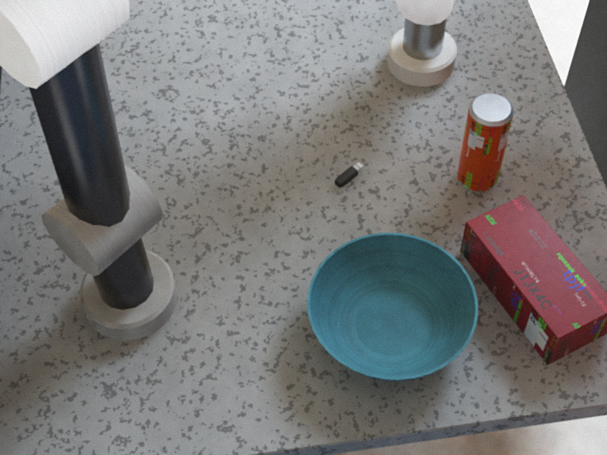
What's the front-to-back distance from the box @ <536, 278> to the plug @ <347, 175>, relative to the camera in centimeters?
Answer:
15.7 cm, approximately.
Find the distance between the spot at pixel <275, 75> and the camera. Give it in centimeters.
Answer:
Roughly 132.0 cm from the viewpoint.
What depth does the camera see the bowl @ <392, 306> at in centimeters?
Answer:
Looks like 109.0 cm.
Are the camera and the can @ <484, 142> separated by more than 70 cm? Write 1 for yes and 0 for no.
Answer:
1
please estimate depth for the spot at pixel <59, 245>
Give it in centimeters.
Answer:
97.8 cm.
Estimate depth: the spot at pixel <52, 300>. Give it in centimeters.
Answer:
Its depth is about 111.1 cm.
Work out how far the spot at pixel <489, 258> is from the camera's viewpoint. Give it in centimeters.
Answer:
I'd say 106.9 cm.
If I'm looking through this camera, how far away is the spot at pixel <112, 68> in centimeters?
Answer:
It's 133.7 cm away.
